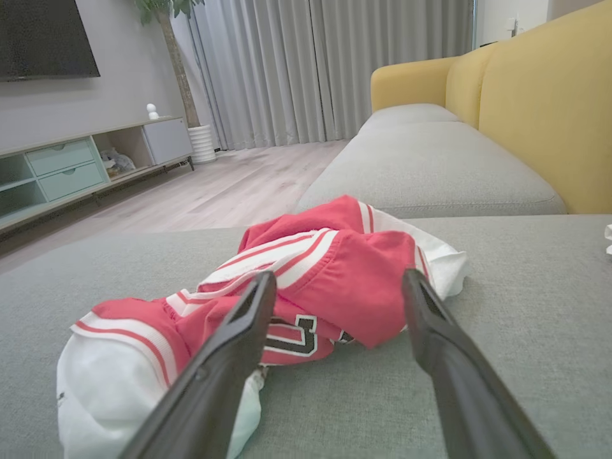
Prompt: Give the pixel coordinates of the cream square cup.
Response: Not found

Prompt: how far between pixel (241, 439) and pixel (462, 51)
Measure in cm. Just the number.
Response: 379.3

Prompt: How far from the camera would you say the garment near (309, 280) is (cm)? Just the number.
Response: 18.5

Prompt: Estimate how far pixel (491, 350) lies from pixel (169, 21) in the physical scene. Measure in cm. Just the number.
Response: 374.7

